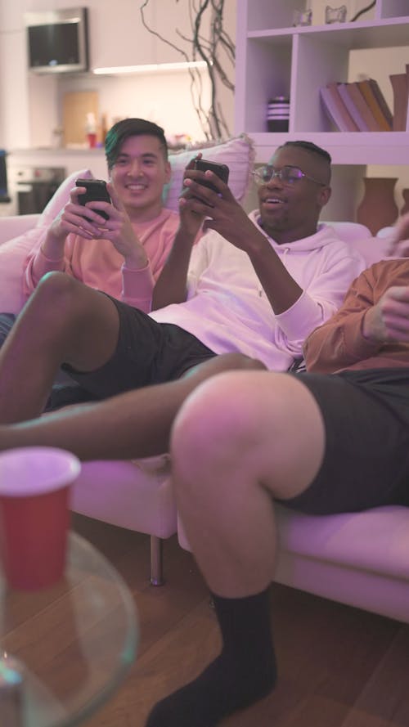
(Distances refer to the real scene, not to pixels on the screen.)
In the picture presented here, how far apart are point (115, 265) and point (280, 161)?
1.82 feet

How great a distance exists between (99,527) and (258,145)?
5.62ft

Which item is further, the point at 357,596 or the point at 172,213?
the point at 172,213

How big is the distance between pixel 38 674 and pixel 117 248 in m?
1.17

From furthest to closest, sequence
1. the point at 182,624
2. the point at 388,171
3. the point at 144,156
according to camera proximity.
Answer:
the point at 388,171 > the point at 144,156 > the point at 182,624

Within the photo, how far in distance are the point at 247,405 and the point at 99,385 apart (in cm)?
65

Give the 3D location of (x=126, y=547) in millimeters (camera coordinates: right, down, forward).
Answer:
(-193, 454, 1760)

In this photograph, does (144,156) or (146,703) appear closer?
(146,703)

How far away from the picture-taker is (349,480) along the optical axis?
1.13 meters

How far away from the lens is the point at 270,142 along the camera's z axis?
2850 mm

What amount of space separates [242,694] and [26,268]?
135 centimetres

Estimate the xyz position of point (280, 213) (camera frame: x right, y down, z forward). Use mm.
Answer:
(211, -415, 1967)

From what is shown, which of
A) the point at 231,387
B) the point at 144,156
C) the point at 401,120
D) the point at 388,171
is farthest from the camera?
the point at 388,171

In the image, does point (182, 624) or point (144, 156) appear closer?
point (182, 624)

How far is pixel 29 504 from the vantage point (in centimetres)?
69

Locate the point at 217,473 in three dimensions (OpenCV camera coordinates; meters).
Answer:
(0.02, 0.15, 1.00)

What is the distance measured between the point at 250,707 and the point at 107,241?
1328 mm

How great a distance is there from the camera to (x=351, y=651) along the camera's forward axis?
1.40 meters

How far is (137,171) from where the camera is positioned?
84.1 inches

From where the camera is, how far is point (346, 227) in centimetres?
215

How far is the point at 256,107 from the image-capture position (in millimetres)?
2951

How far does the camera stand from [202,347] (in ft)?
5.51

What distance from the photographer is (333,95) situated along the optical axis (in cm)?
281
